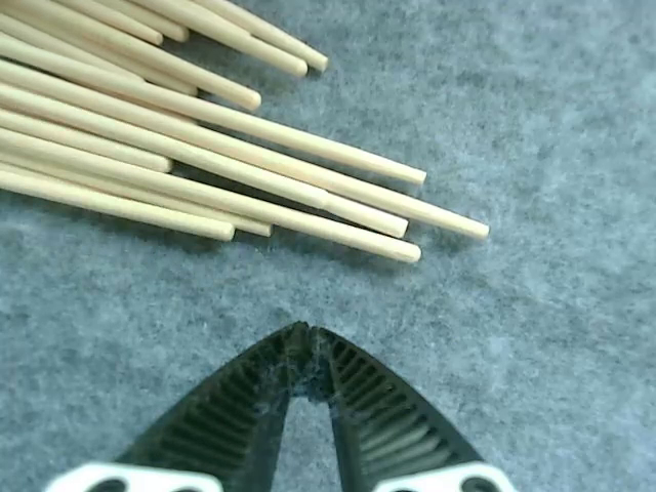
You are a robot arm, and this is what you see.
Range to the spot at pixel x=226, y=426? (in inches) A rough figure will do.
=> Roughly 3 inches.
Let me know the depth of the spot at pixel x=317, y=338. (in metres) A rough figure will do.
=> Approximately 0.12 metres.
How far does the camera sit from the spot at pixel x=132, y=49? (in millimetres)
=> 146 millimetres from the camera.
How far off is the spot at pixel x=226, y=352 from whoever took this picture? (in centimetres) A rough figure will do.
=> Around 14 centimetres.
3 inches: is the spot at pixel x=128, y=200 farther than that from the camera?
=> Yes.
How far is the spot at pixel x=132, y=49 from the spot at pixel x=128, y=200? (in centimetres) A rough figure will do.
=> Roughly 5 centimetres in a straight line.
